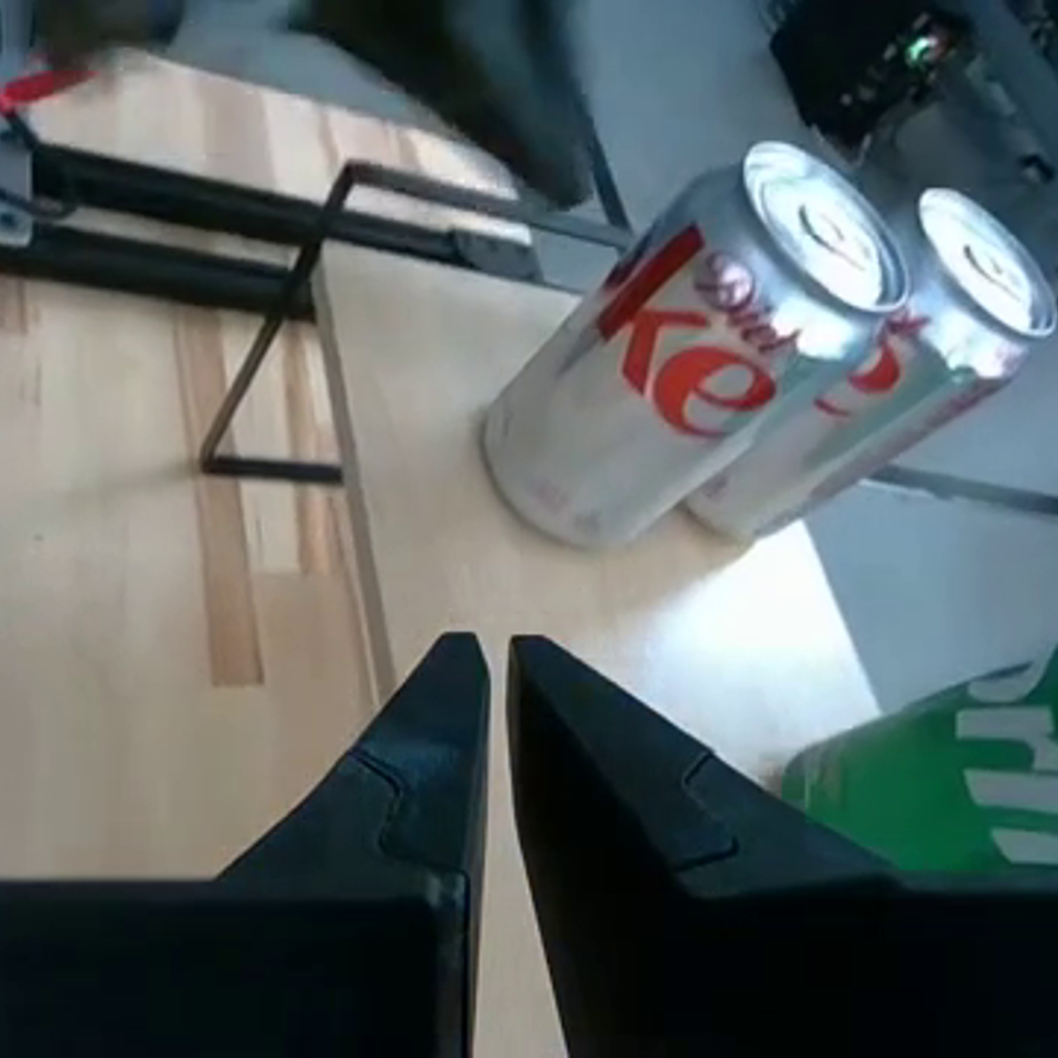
1. What would a ruler say the silver-and-red can at (727, 324) is, lengthwise (inches)? No need to be exact.
Measured end to end, the silver-and-red can at (727, 324) is approximately 5 inches.
2. How far should the jaws open to grab the silver-and-red can at (727, 324) (inches)? No need to be exact.
The width across the silver-and-red can at (727, 324) works out to 2 inches.
3. If I'm looking through this camera, how far away is the silver-and-red can at (727, 324) (inches)? No need to be exact.
The estimated depth of the silver-and-red can at (727, 324) from the camera is 9 inches.
4. Checking: how far is the lid at (824, 224) from my camera right now (inches)? No need to be exact.
The z-distance from the camera to the lid at (824, 224) is 9 inches.
